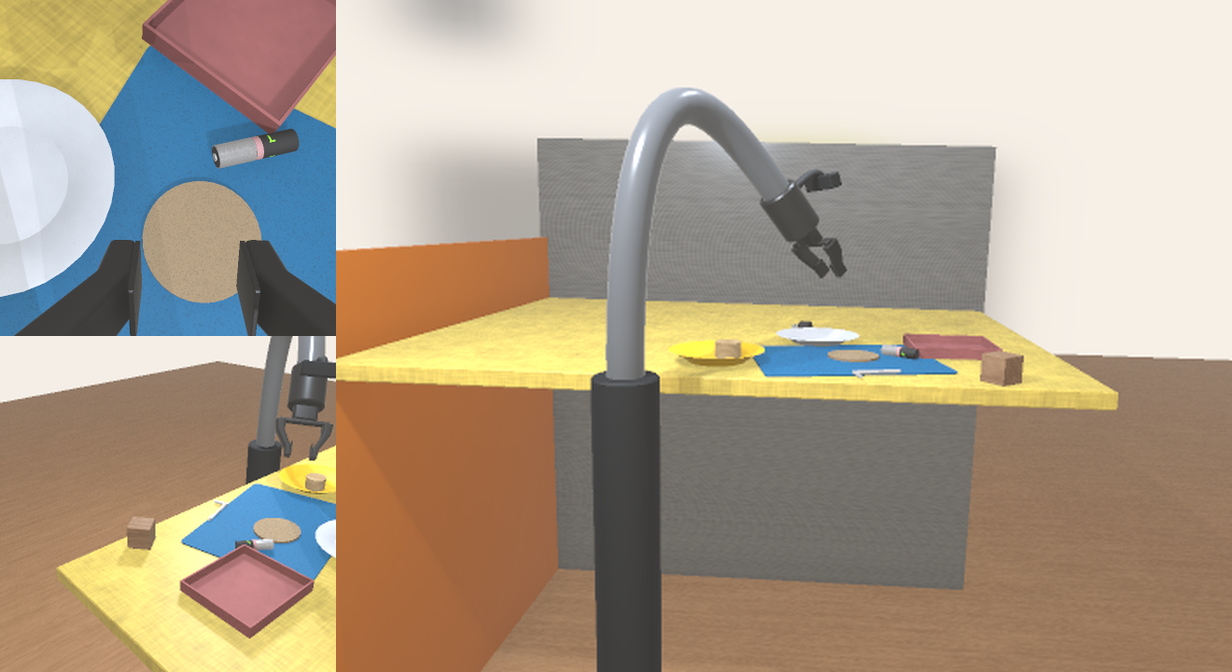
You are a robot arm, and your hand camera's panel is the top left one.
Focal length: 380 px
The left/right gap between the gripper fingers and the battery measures 5.7cm to the right.
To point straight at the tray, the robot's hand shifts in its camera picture up.
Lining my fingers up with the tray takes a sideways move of 6.6cm to the right.
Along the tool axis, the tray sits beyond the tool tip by 23.5cm.
